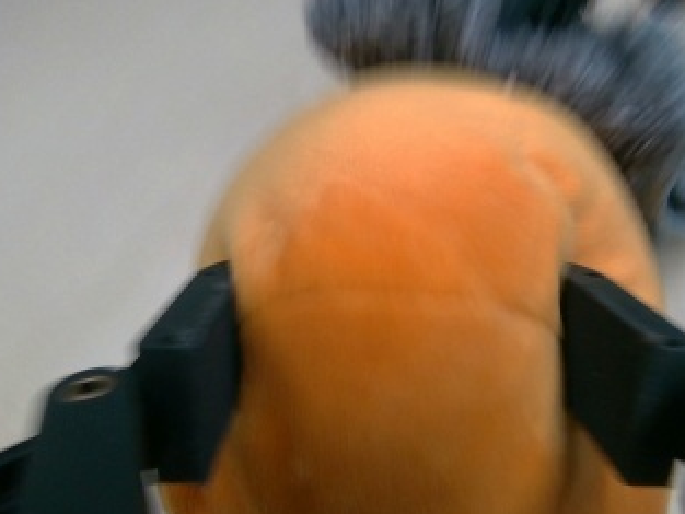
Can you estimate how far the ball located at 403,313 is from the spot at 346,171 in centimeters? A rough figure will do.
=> 3
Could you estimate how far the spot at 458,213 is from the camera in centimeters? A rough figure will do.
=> 9
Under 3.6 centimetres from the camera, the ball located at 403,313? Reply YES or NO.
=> NO
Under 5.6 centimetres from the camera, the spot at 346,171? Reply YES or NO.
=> NO
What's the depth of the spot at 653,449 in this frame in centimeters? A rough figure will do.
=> 7
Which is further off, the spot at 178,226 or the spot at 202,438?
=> spot at 178,226
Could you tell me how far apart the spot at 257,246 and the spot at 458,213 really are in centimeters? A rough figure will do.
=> 4
